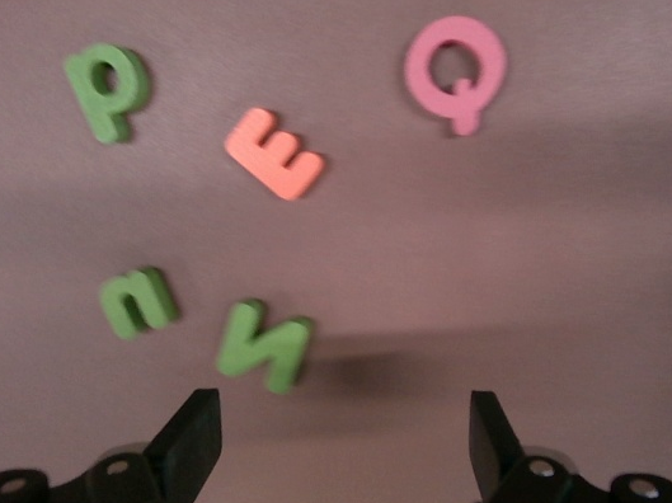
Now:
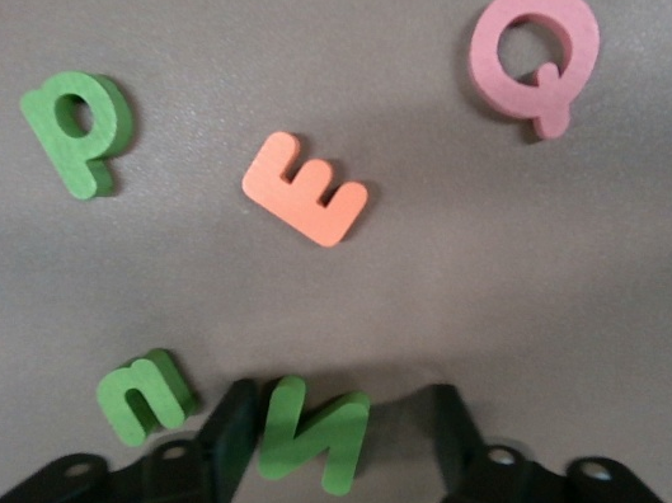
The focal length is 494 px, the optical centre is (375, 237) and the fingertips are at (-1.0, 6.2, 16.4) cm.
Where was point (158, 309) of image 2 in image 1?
[153, 235]
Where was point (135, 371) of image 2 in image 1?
[131, 281]
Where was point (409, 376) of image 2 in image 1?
[344, 308]
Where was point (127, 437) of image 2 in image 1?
[121, 331]
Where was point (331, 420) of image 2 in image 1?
[278, 335]
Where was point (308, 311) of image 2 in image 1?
[268, 249]
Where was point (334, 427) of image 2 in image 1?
[280, 340]
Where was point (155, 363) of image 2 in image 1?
[147, 277]
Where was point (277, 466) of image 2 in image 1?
[233, 366]
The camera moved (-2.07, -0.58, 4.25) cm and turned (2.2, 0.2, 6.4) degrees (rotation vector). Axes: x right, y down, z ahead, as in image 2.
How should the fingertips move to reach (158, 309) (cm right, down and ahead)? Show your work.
In image 1: (153, 235)
Lens distortion: small
With the camera's turn undone = (153, 235) rotated by (-2.2, -0.2, -6.4) degrees = (153, 279)
Parallax in y = 279 − 309 = -30 px
Pixels from centre = 279 − 237 = 42 px
Depth = (focal length × move down − pixels from centre × move ahead) ÷ parallax = (494 × (-0.58) − 42 × 4.25) ÷ (-30) = (-286.52 − 178.5) ÷ (-30) = -465.02 ÷ (-30) = 15.5 cm
Right of the camera = (x − centre x) × depth ÷ focal length = (158 − 375) × 15.5 ÷ 494 = -6.8 cm
Down from the camera = (y − centre y) × depth ÷ focal length = (309 − 237) × 15.5 ÷ 494 = 2.3 cm
Offset = (right, down, depth) − fingertips = (-6.8, 2.3, 15.5) − (-1.0, 6.2, 16.4) = (-5.8, -3.9, -0.9) cm
Between the fingers? no
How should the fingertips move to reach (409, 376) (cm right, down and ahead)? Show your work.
In image 1: (344, 308)
Lens distortion: small
With the camera's turn undone = (344, 308) rotated by (-2.2, -0.2, -6.4) degrees = (351, 331)
Parallax in x = 351 − 409 = -58 px
Pixels from centre = 351 − 375 = -24 px
Depth = (focal length × move right − pixels from centre × move ahead) ÷ parallax = (494 × (-2.07) − (-24) × 4.25) ÷ (-58) = (-1022.58 − (-102)) ÷ (-58) = -920.58 ÷ (-58) = 15.9 cm
Right of the camera = (x − centre x) × depth ÷ focal length = (409 − 375) × 15.9 ÷ 494 = 1.1 cm
Down from the camera = (y − centre y) × depth ÷ focal length = (376 − 237) × 15.9 ÷ 494 = 4.5 cm
Offset = (right, down, depth) − fingertips = (1.1, 4.5, 15.9) − (-1.0, 6.2, 16.4) = (2.1, -1.7, -0.5) cm
Between the fingers? maybe
